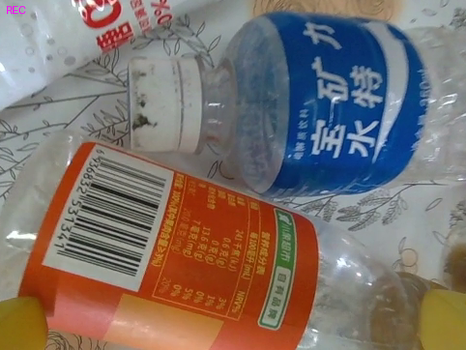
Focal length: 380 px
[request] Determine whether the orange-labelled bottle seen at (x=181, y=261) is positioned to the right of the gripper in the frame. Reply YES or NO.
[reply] NO
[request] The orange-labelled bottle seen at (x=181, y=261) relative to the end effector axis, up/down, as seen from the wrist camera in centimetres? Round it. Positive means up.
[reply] 1
